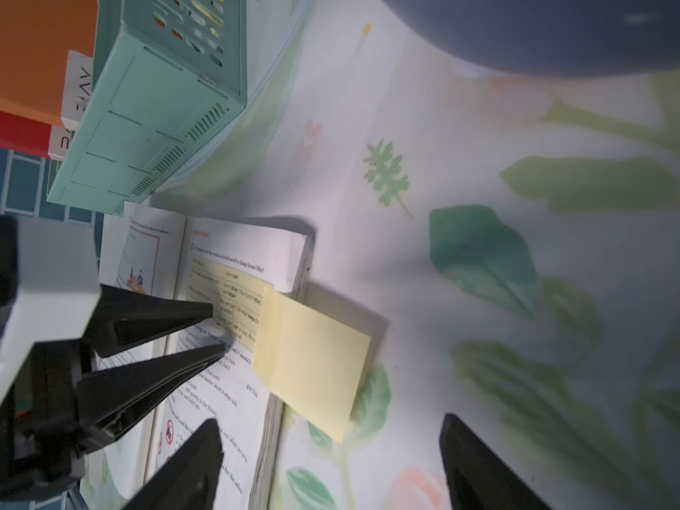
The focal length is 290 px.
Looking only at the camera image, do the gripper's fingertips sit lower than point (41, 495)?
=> No.
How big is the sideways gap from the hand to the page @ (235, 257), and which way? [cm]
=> That's 6.5 centimetres to the left.
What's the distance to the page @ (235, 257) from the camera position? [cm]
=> 21.2 centimetres or so.
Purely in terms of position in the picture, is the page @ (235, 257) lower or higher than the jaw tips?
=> The page @ (235, 257) is higher in the picture.
